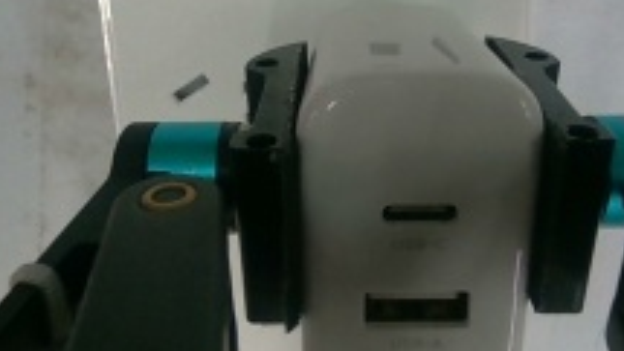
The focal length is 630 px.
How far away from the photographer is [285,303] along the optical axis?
93mm

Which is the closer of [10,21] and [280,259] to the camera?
[280,259]

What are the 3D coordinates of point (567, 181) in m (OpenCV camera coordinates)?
(0.034, 0.001, 0.083)

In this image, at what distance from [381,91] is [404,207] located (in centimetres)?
1.7

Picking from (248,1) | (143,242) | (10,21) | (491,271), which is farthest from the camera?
(10,21)

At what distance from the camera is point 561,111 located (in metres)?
0.09

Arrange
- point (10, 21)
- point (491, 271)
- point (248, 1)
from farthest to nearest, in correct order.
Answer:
point (10, 21)
point (248, 1)
point (491, 271)

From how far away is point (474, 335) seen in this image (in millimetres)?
95

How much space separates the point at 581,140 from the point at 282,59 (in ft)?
0.18

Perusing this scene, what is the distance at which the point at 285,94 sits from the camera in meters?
0.10

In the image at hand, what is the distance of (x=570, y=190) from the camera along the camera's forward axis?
8.3 cm

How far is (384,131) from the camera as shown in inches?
3.30

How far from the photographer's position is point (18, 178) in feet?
0.53

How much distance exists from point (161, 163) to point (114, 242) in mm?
24

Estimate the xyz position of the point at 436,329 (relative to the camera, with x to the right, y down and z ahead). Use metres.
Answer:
(0.019, 0.023, 0.095)

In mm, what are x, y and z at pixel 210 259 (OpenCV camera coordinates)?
(-11, 9, 68)

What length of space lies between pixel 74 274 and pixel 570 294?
6.8 cm

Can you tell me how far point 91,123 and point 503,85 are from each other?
0.360 feet

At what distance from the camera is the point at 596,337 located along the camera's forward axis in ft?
0.60

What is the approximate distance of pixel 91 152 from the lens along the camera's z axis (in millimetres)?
160

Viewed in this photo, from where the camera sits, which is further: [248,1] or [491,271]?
[248,1]

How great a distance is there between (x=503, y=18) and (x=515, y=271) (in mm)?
56

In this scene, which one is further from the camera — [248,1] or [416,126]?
[248,1]
